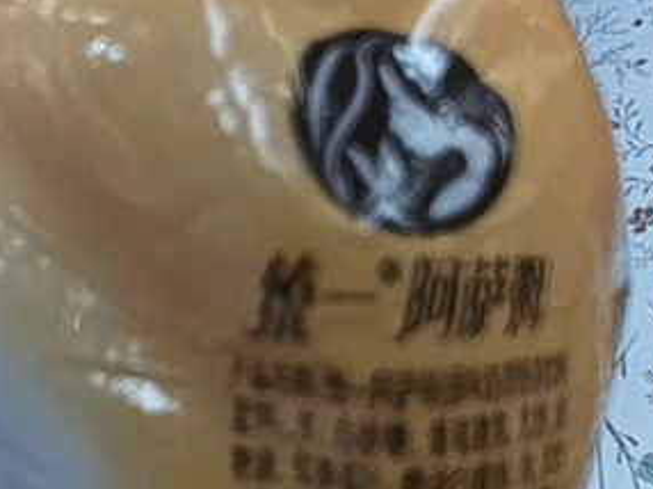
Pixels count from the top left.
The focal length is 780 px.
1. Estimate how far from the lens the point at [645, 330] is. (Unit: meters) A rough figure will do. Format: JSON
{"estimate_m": 0.37}
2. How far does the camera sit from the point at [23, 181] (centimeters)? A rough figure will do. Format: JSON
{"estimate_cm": 4}
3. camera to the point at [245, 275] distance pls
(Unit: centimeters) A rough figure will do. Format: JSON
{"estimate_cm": 4}
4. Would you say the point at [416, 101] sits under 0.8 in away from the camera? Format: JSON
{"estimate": false}
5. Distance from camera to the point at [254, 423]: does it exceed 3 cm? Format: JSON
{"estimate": true}
